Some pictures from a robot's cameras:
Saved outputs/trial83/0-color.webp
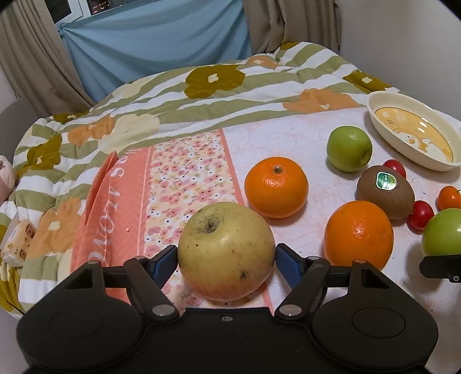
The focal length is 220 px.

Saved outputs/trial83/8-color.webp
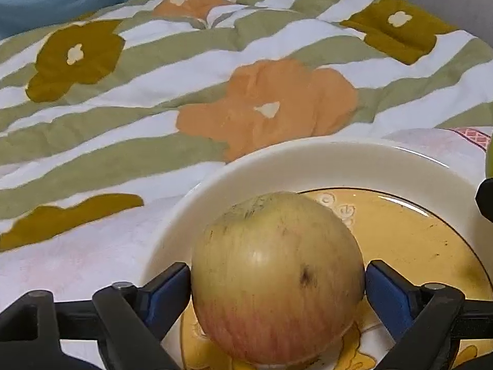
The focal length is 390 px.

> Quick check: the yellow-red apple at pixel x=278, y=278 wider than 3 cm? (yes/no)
yes
